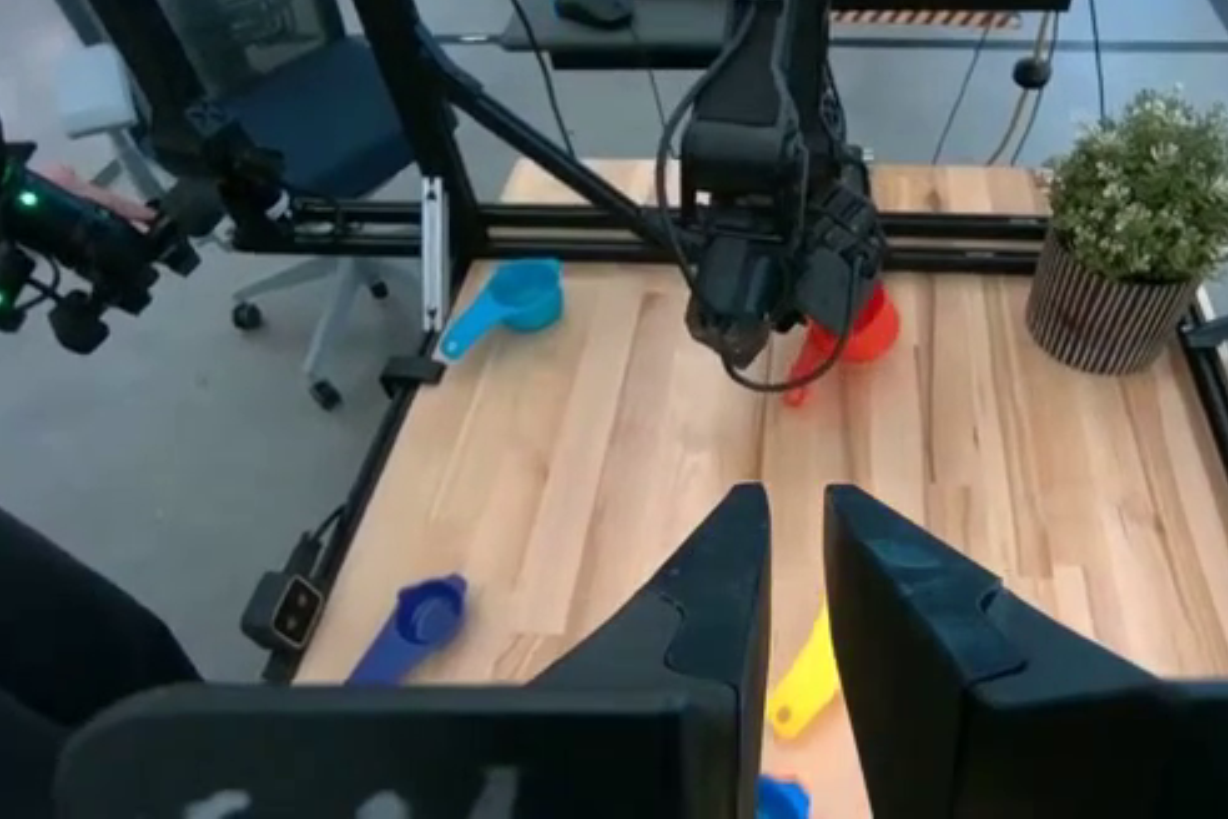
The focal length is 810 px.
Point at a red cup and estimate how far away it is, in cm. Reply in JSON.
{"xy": [874, 335], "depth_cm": 75.0}
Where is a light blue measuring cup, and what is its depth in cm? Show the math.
Position in the image: (520, 298)
Edges: (455, 320), (561, 283)
Size in the image = sqrt((561 - 455)**2 + (320 - 283)**2) = 112 px
Physical size ~ 10.9 cm
Depth = focal length * physical size / size in the image = 810 * 10.9 / 112 = 78.8 cm
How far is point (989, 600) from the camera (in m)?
0.07
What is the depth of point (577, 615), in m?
0.62
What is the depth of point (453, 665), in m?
0.60
